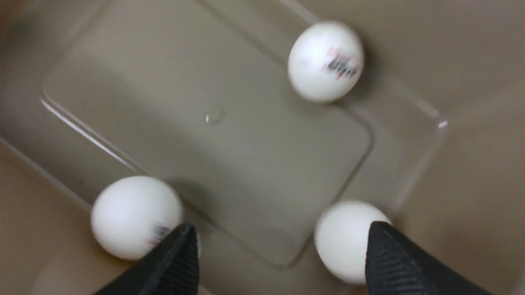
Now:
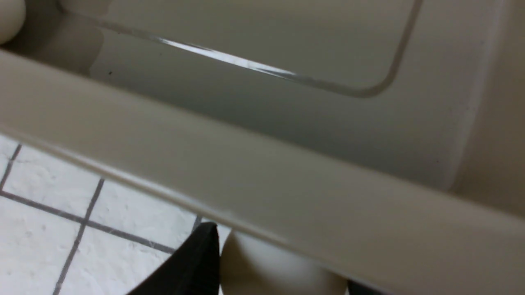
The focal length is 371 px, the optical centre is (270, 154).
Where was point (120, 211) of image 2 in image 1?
out of view
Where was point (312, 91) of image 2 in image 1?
[246, 246]
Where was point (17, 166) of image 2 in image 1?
out of view
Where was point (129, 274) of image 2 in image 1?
out of view
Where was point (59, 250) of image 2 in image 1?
out of view
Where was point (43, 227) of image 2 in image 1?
out of view
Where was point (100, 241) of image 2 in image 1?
out of view
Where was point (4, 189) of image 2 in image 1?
out of view
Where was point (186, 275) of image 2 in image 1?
on the gripper
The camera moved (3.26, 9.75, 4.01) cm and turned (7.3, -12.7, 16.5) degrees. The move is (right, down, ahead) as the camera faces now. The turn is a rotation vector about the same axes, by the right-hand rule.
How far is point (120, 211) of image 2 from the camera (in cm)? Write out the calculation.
In image 1: out of view, so can't triangulate
Depth by eye ~ 15.4 cm
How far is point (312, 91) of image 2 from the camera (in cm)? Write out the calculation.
In image 1: (246, 246)
Lens distortion: small
With the camera's turn undone = (246, 246) rotated by (-7.3, 12.7, -16.5) degrees = (365, 291)
Shift in y = 291 - 91 = 200 px
Pixels from centre = 291 - 154 = 137 px
Depth = (focal length * move down - pixels from centre * move ahead) / shift = (371 * 9.75 - 137 * 4.01) / 200 = (3617.25 - 549.37) / 200 = 3067.88 / 200 = 15.3 cm
